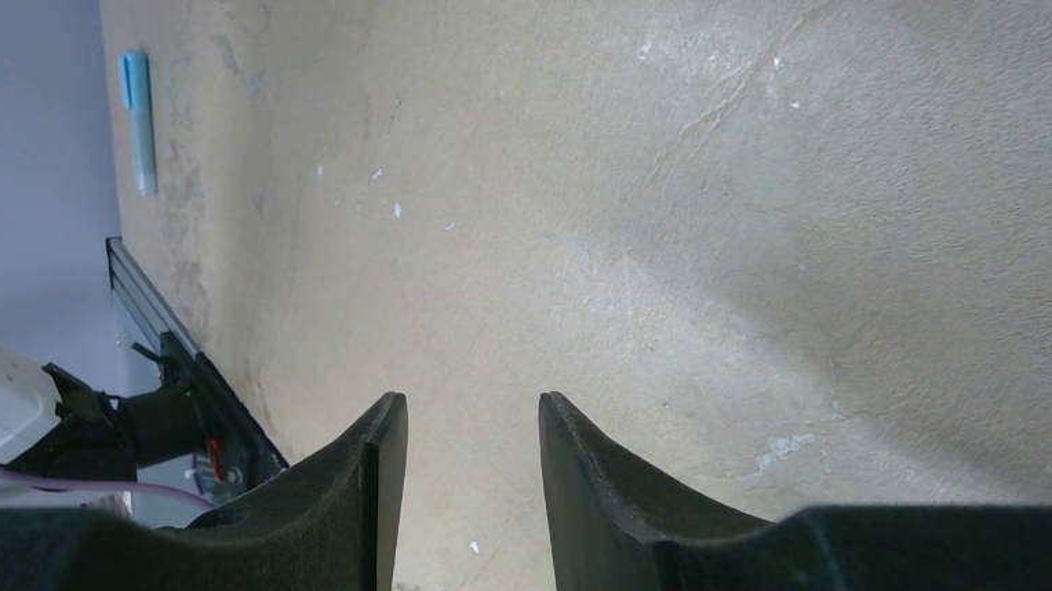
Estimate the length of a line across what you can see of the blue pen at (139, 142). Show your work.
Physical size ~ 11.7 cm
Edges: (132, 50), (144, 194)
Apparent size = sqrt((144 - 132)**2 + (194 - 50)**2) = 144 px
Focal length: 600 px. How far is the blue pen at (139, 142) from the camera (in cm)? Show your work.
Distance from the camera = focal length * physical size / apparent size = 600 * 11.7 / 144 = 48.8 cm
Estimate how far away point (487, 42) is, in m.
0.217
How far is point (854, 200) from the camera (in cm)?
14.3
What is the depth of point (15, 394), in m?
0.399
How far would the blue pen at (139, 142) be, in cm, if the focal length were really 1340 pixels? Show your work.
Distance from the camera = focal length * physical size / apparent size = 1340 * 11.7 / 144 = 108.9 cm
